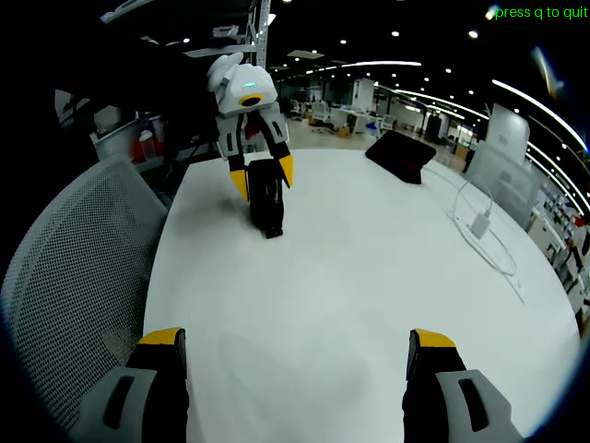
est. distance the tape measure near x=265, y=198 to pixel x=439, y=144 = 6.108 meters
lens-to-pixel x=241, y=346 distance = 0.153 meters
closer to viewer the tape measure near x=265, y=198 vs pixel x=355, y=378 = Pixel x=355, y=378
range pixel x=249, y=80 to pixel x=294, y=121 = 4.767 meters
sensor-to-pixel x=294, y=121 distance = 4.184 meters
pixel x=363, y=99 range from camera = 4.203 meters
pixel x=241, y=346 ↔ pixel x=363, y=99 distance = 5.907 meters
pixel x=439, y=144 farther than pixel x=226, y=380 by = 3.877 meters
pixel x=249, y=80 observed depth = 0.177 meters
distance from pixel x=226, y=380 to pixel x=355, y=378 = 0.112 meters
